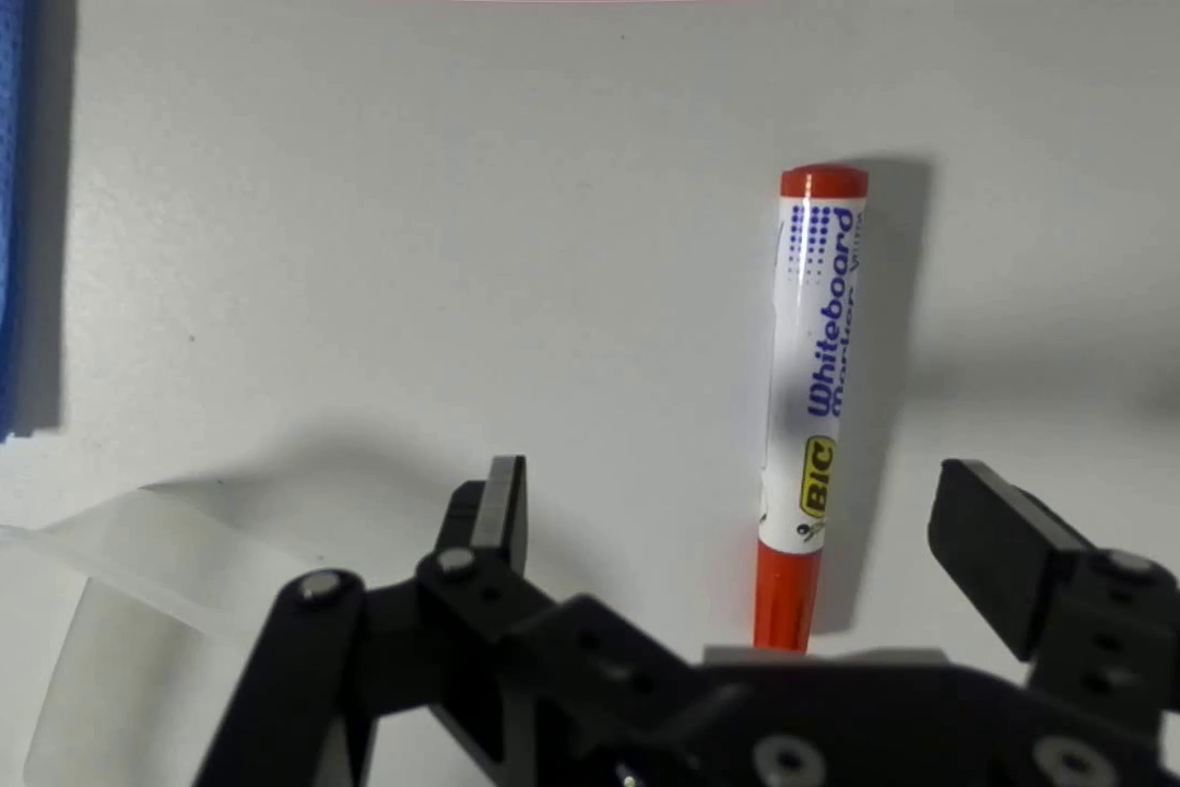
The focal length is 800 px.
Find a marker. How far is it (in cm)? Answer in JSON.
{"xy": [809, 362], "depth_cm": 19.8}
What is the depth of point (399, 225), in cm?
21.4
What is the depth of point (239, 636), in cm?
25.8
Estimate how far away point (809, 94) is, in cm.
19.6
